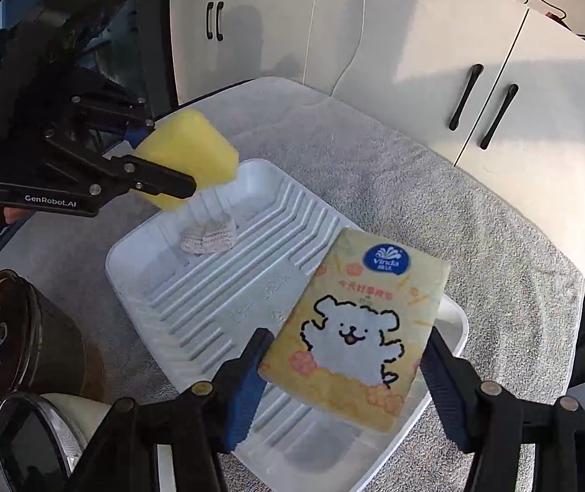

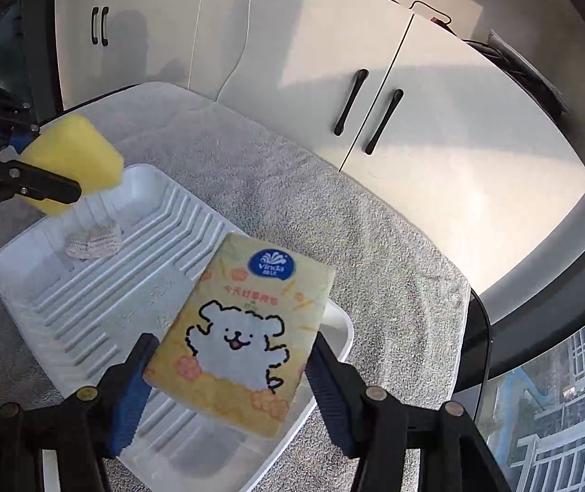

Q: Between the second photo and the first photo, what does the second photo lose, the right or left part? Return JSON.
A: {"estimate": "left"}
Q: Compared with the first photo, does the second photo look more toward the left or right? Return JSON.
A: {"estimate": "right"}
